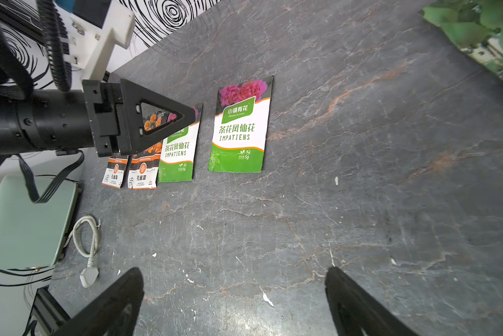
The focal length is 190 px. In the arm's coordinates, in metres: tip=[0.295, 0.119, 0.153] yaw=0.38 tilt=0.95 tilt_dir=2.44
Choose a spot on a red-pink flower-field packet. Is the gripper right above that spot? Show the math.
Red-pink flower-field packet: pixel (243, 100)
Where the gripper would land: (306, 256)
Error right in the image ≈ -0.074 m
Error up in the image ≈ 0.218 m
Image right, in the arm's axes = (cos(yaw), sin(yaw)) = (cos(0.38), sin(0.38)) = (0.929, 0.371)
Image up, in the arm's axes = (-sin(yaw), cos(yaw)) = (-0.371, 0.929)
Move = error right * image right + error up * image up = -0.074 * (0.929, 0.371) + 0.218 * (-0.371, 0.929) = (-0.150, 0.175) m
Target = tip + move = (0.295, 0.119) + (-0.150, 0.175) = (0.145, 0.294) m
Distance to move = sqrt((-0.150)^2 + 0.175^2) = 0.230 m
Lined up (within 0.02 m)? 0.230 >= 0.02, so no
